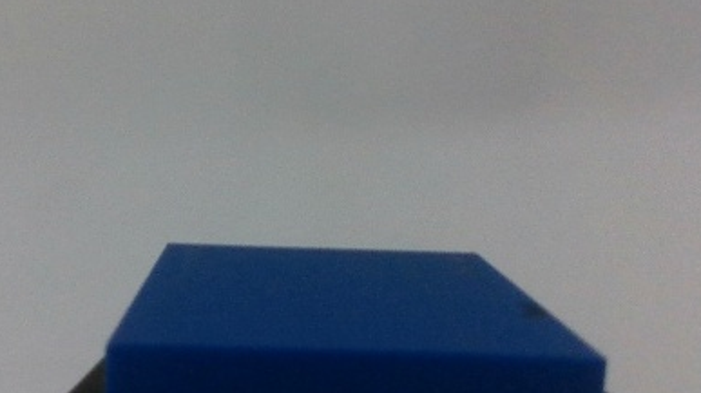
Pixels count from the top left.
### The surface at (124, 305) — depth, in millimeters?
208

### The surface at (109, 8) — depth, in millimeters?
201

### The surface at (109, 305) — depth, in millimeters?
207

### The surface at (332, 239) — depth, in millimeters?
211

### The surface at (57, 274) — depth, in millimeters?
205

